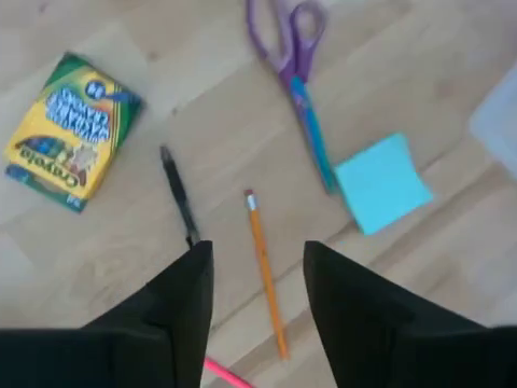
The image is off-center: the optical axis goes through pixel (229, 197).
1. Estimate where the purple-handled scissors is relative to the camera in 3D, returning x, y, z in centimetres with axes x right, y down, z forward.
(5.9, -12.3, 32.2)
